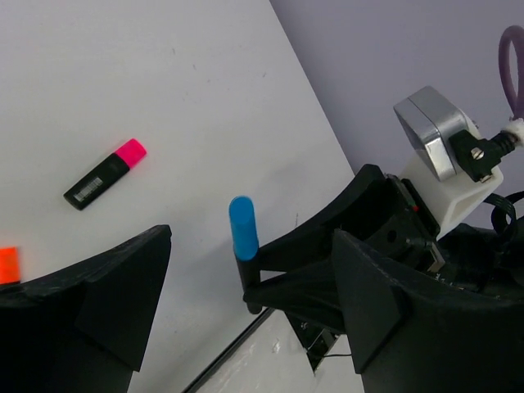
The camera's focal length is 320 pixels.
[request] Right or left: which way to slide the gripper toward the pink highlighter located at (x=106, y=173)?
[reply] Left.
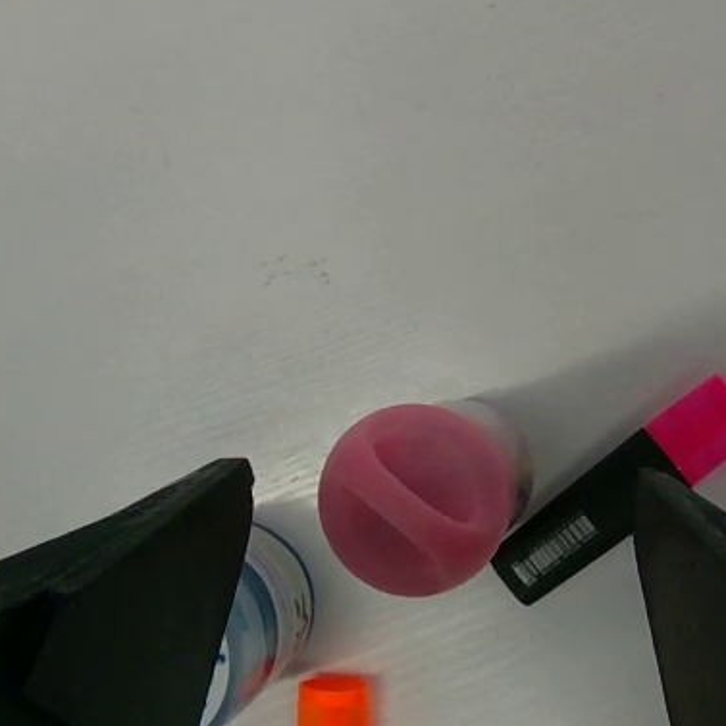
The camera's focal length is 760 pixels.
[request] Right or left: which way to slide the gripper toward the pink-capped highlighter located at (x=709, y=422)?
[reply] Right.
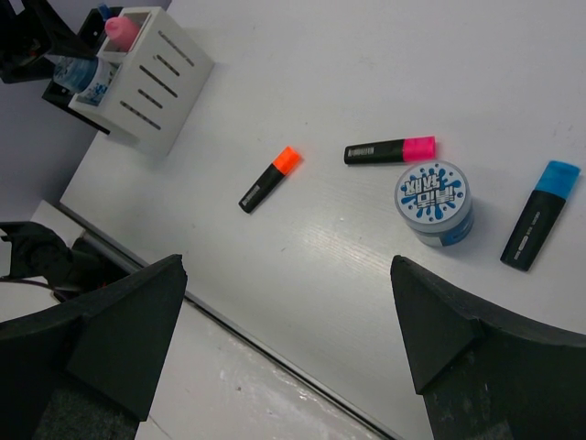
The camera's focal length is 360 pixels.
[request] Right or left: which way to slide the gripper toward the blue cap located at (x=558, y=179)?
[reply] Right.
